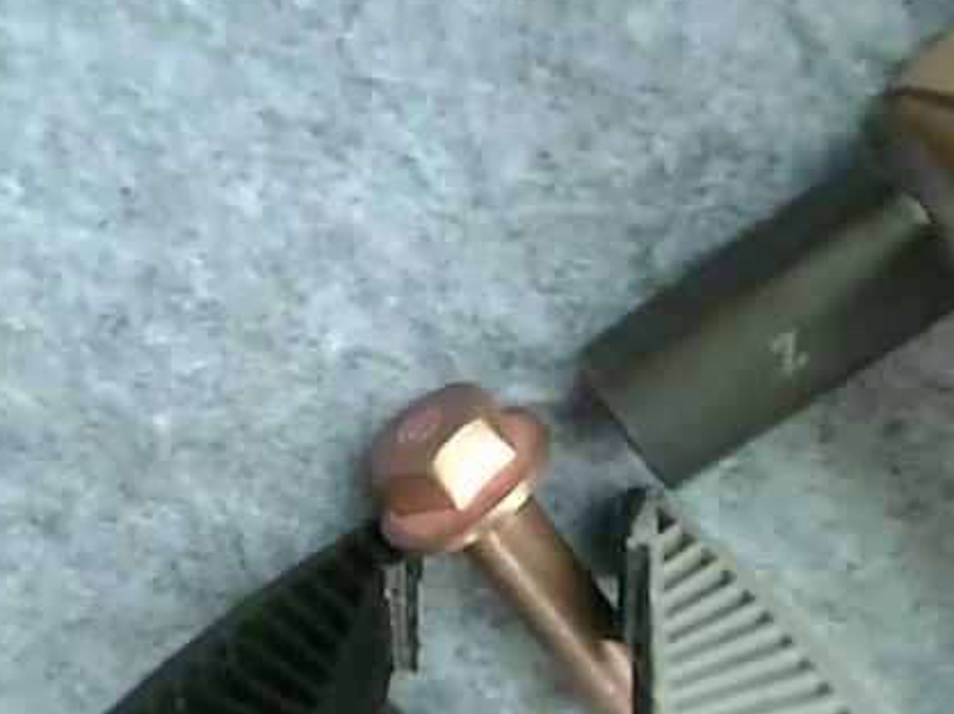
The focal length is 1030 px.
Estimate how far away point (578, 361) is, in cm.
11.3
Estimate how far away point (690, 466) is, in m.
0.105
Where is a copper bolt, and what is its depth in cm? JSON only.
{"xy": [464, 468], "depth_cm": 10.4}
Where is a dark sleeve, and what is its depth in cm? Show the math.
Position in the image: (772, 331)
Edge pixels: (618, 425), (932, 214)
Size in pixels = √((932 − 618)² + (425 − 214)²) = 378 px
Physical size ≈ 3.5 cm
Depth = focal length × physical size / size in pixels = 1030 × 3.5 / 378 = 9.5 cm
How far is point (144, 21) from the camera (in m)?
0.100
